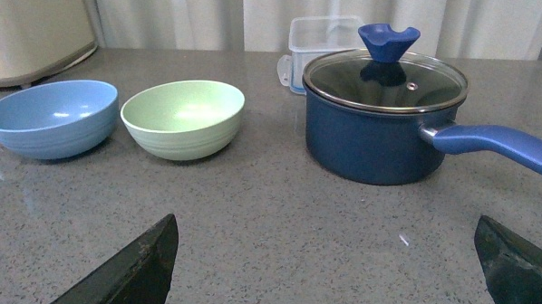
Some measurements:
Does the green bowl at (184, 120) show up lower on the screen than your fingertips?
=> No
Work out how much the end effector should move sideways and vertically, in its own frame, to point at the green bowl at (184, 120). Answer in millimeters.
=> left: 142 / down: 131
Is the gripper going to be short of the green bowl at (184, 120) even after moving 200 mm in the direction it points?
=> Yes
